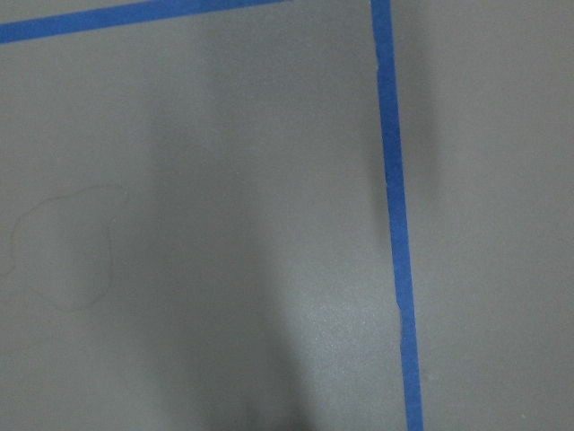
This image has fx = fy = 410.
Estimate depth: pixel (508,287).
24.4cm or so.
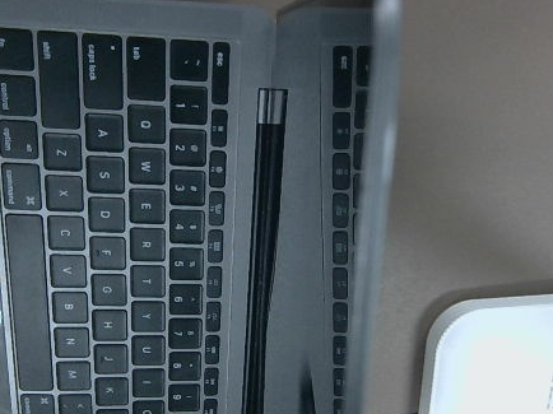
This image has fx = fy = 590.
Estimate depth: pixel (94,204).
27.0cm or so.
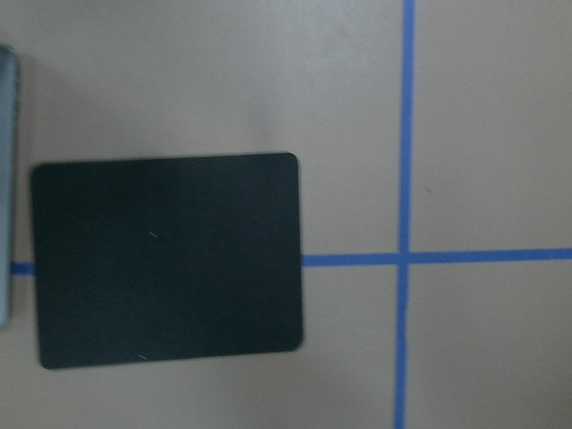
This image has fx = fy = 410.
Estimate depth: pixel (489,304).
35.6cm or so.
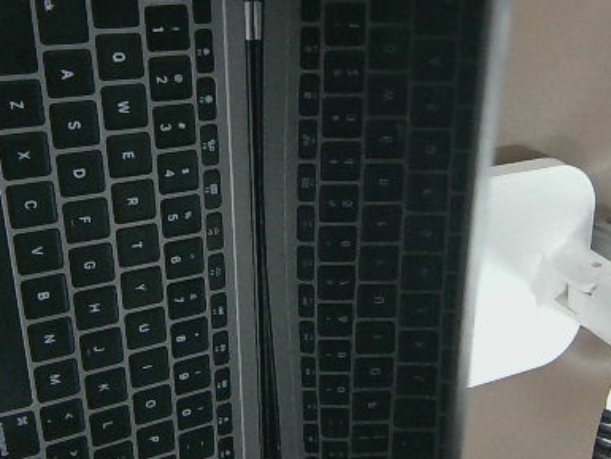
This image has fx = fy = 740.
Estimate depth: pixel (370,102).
30.0cm or so.
